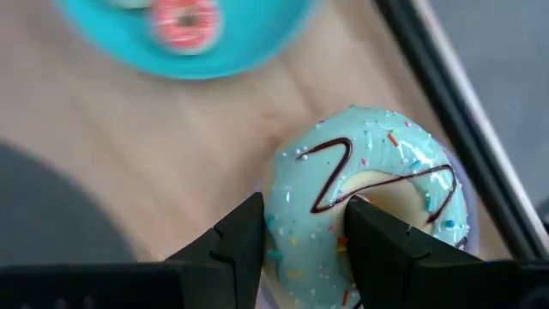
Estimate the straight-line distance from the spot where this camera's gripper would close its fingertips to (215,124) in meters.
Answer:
0.150

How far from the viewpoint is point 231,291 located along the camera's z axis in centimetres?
5.6

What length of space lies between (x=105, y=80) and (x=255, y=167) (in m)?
0.141

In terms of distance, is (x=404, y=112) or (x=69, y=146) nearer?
(x=69, y=146)

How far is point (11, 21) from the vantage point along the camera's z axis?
213 millimetres

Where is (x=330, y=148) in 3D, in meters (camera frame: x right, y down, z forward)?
(0.019, -0.003, 0.102)

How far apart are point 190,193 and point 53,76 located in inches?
5.61

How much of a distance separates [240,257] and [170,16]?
20.5 cm

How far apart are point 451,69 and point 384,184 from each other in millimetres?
201

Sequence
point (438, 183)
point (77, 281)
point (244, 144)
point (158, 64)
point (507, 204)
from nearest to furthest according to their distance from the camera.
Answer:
point (77, 281) < point (438, 183) < point (158, 64) < point (244, 144) < point (507, 204)

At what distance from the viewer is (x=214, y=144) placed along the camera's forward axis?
237 mm

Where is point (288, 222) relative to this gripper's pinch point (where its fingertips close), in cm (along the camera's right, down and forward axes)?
(-0.7, 0.4, -1.5)

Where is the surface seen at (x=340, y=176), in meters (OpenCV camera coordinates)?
(0.022, 0.007, 0.100)

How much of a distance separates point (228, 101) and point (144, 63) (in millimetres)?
69

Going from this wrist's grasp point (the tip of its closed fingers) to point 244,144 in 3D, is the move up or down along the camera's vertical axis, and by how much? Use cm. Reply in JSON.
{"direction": "up", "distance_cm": 2.9}

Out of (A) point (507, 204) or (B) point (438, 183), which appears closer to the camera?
(B) point (438, 183)

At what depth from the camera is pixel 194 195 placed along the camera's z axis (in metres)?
0.239

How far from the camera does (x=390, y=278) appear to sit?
0.218ft

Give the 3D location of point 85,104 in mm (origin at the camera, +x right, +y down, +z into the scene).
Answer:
(-158, -42, 223)

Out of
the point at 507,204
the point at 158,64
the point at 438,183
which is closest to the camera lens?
the point at 438,183

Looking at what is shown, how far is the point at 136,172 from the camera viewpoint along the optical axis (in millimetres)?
231

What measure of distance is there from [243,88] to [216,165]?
0.069m

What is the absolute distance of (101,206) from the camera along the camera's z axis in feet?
0.751

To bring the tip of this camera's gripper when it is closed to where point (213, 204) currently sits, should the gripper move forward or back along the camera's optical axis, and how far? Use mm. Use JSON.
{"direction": "forward", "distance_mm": 133}

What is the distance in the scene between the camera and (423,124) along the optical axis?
0.861 ft

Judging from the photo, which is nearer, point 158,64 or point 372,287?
point 372,287

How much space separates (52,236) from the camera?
0.226 m
